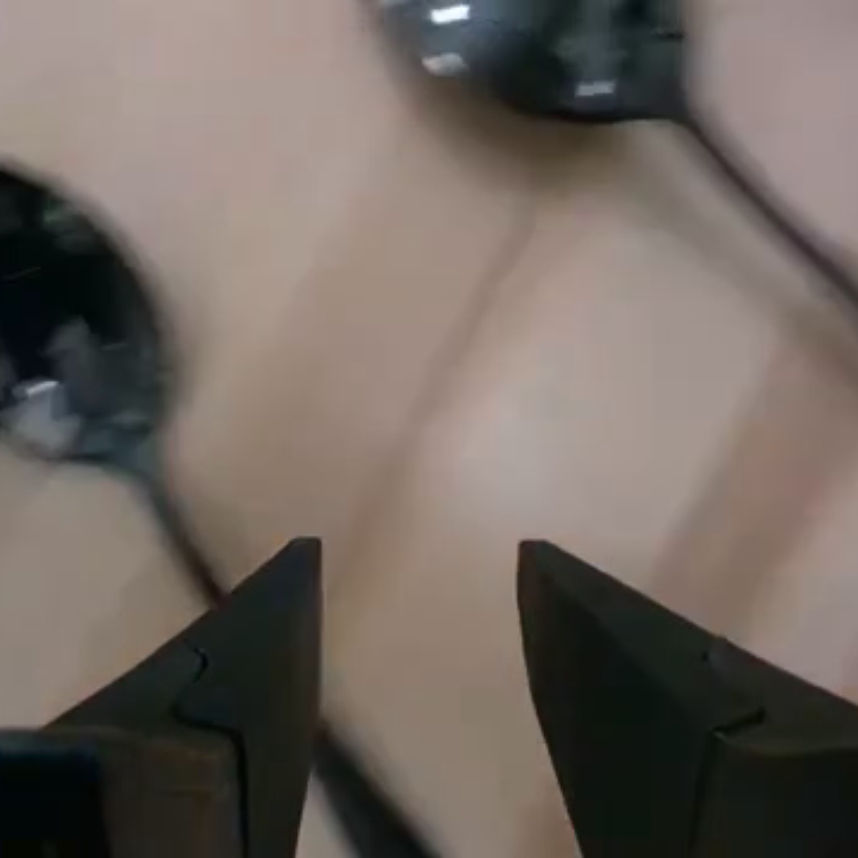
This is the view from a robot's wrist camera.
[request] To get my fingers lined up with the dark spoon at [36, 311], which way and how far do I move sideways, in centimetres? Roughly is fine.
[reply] left 6
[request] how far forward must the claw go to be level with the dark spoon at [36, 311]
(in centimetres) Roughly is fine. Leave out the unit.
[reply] 3
